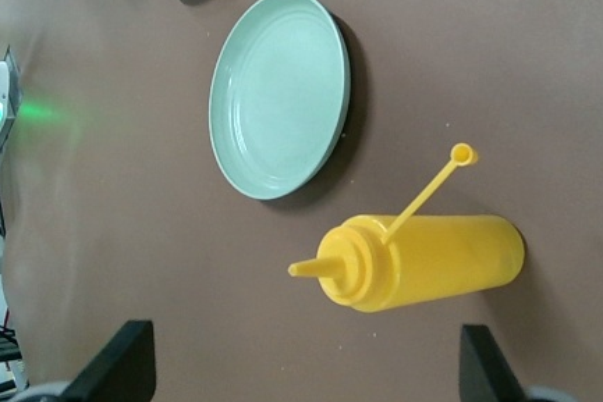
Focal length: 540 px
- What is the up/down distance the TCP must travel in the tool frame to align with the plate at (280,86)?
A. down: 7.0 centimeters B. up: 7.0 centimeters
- B. up: 7.0 centimeters
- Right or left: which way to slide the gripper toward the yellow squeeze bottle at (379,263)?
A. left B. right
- B. right
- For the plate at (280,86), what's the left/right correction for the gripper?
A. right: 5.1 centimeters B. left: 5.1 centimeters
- B. left: 5.1 centimeters
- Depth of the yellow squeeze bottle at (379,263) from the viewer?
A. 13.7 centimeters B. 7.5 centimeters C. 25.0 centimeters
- C. 25.0 centimeters
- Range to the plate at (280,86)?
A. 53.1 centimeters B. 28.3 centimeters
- A. 53.1 centimeters
